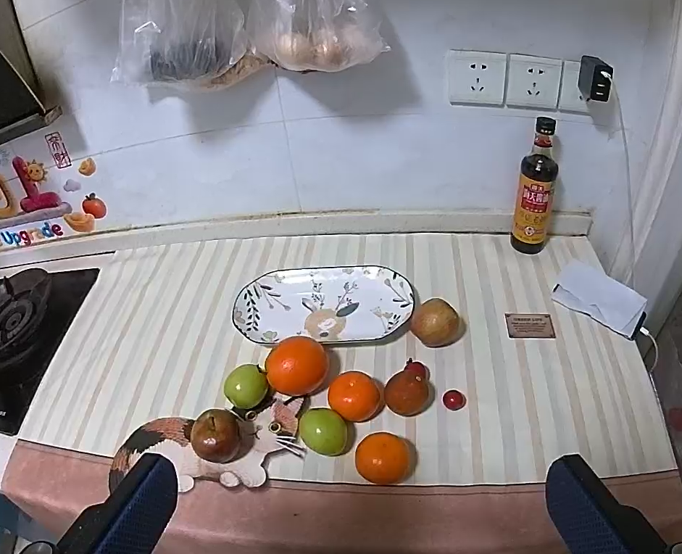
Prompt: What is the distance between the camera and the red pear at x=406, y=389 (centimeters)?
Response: It's 53.1 cm away.

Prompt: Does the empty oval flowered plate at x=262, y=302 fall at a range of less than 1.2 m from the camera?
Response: yep

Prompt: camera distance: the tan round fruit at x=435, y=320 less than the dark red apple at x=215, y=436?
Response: nope

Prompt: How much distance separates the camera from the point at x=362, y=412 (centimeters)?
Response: Maybe 53.1 cm.

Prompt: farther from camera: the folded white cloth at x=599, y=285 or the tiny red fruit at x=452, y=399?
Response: The farther one is the folded white cloth.

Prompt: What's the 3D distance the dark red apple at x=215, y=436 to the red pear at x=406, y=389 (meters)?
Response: It comes to 0.239 m.

